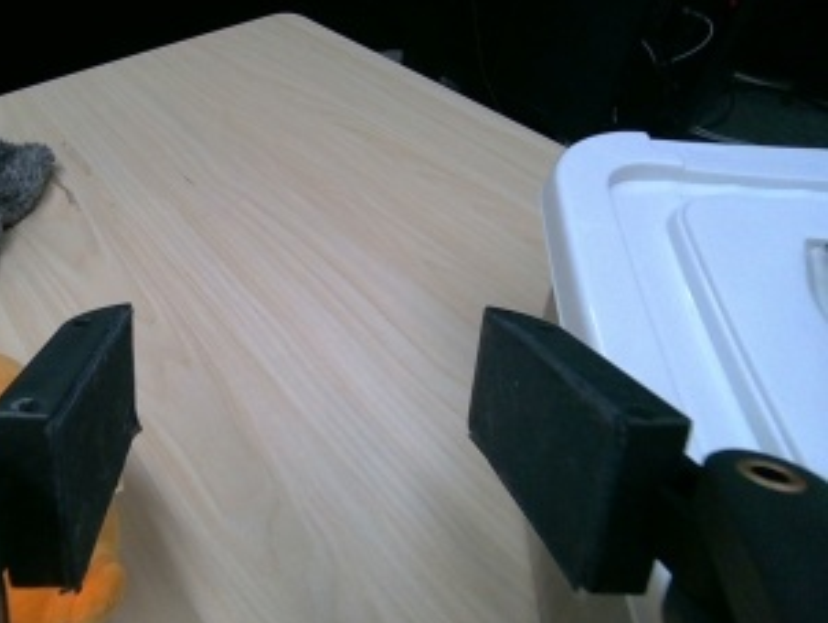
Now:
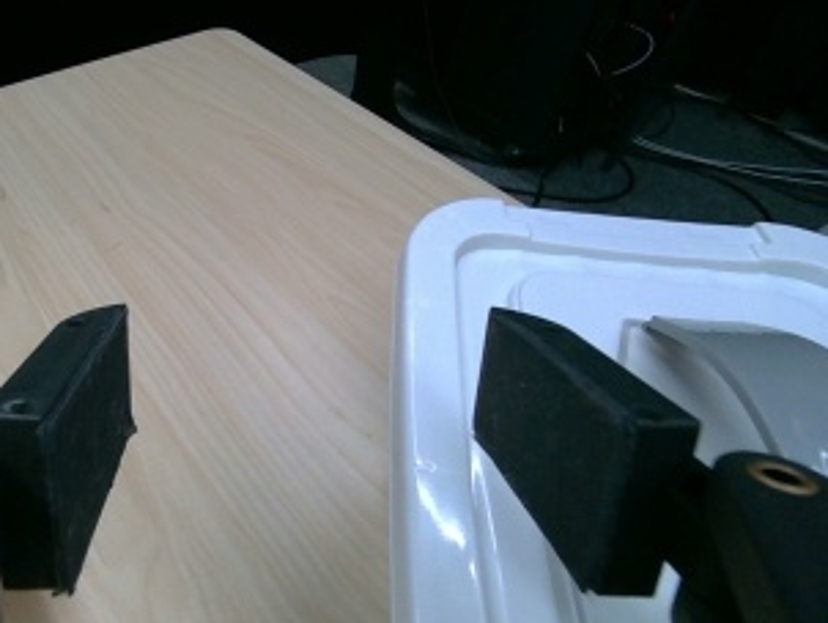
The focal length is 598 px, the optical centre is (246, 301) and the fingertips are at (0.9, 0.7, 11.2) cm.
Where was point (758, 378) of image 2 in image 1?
out of view
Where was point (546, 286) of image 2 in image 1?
[711, 210]
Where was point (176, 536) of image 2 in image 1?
[294, 488]
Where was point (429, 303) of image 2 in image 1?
[590, 226]
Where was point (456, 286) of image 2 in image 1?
[614, 212]
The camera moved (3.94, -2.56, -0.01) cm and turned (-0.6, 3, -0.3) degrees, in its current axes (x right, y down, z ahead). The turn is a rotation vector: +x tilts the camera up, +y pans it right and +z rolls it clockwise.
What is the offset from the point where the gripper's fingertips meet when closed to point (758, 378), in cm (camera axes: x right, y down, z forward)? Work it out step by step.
In image 1: out of view, so can't triangulate
Estimated depth: about 13.7 cm
Right of the camera: about 11.9 cm
Down from the camera: about 1.8 cm
Offset = (right, down, depth) - fingertips = (11.9, 1.8, 13.7) - (0.9, 0.7, 11.2) = (11.0, 1.1, 2.5) cm
Would closing now pinch that exact spot? no
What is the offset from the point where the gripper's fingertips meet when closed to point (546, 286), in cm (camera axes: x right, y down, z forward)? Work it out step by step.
In image 1: (711, 210)
Lens distortion: small
With the camera's turn undone = (711, 210) rotated by (0.6, -3, 0.3) degrees = (664, 209)
Parallax in x = 664 - 546 = 118 px
Pixels from centre = 664 - 246 = 418 px
Depth = (focal length * move right - pixels from centre * move ahead) / parallax = (598 * 3.94 - 418 * (-0.01)) / 118 = (2356.12 - (-4.18)) / 118 = 2360.3 / 118 = 20.0 cm
Right of the camera = (x - centre x) * depth / focal length = (546 - 246) * 20.0 / 598 = 10.0 cm
Down from the camera = (y - centre y) * depth / focal length = (286 - 301) * 20.0 / 598 = -0.5 cm
Offset = (right, down, depth) - fingertips = (10.0, -0.5, 20.0) - (0.9, 0.7, 11.2) = (9.1, -1.2, 8.8) cm
Would closing now pinch that exact spot? no
